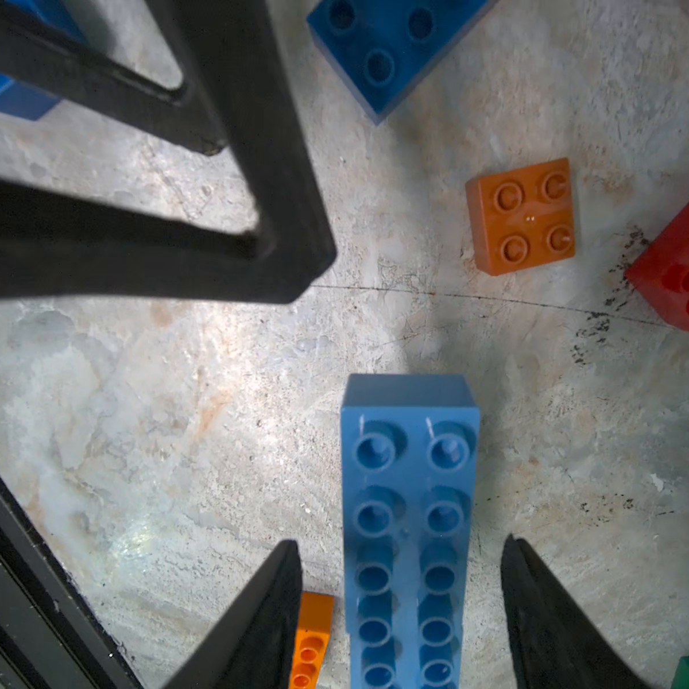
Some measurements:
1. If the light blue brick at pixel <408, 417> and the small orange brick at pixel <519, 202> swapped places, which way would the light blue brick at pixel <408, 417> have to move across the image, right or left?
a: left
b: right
b
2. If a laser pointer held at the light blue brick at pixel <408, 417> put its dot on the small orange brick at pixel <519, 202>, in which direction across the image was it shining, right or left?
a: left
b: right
b
